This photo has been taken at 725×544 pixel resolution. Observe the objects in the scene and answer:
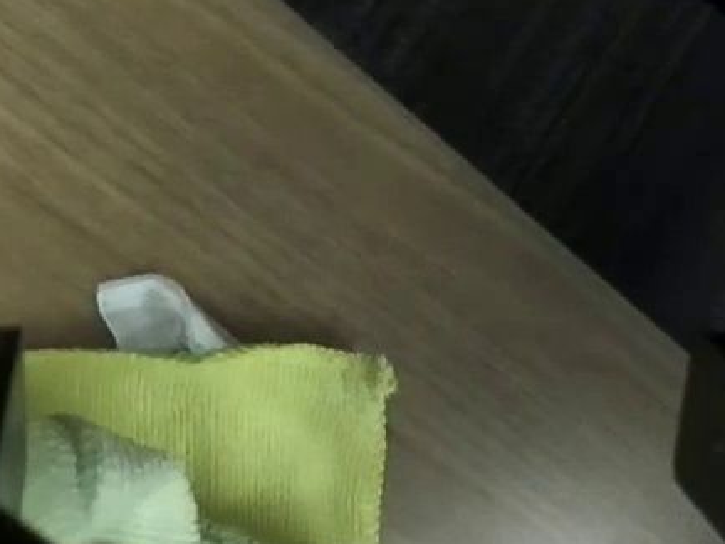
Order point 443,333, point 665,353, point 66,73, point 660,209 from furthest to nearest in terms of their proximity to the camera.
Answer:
1. point 660,209
2. point 665,353
3. point 443,333
4. point 66,73

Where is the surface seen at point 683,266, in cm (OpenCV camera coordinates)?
(30.0, -0.8, 126.5)

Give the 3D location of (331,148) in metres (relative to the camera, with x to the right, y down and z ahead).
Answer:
(-0.008, -0.030, 0.301)

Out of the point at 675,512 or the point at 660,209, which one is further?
the point at 660,209

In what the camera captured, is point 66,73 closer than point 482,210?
Yes

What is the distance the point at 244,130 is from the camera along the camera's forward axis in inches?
11.42

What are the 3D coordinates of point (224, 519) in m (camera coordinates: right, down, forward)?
(-0.032, 0.056, 0.283)

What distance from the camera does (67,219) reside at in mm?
271

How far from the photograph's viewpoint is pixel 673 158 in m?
1.256

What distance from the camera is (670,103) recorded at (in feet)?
4.104

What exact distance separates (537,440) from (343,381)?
0.067 meters

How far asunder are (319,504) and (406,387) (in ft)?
0.125

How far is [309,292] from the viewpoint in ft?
0.986

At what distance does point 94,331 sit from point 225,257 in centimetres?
3.6

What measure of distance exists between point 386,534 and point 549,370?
6.1 centimetres

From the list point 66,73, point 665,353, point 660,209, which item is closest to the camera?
point 66,73

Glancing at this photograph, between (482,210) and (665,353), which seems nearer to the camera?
(482,210)

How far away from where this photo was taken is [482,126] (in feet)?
3.787

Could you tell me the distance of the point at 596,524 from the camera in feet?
1.125

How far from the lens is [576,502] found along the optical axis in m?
0.340

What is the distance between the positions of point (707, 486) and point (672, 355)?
18.8 cm

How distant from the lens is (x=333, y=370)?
28.9cm

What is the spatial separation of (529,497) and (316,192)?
0.324 feet
